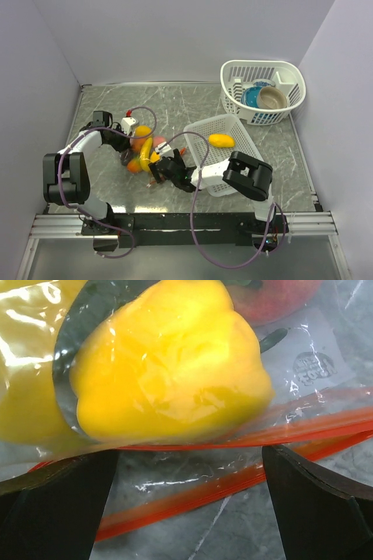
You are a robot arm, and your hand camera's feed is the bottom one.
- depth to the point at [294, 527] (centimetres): 10.0
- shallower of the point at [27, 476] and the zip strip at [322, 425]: point at [27, 476]
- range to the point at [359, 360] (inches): 6.1
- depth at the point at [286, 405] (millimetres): 155
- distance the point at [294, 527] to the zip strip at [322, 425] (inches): 3.0
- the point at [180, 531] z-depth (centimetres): 15.0
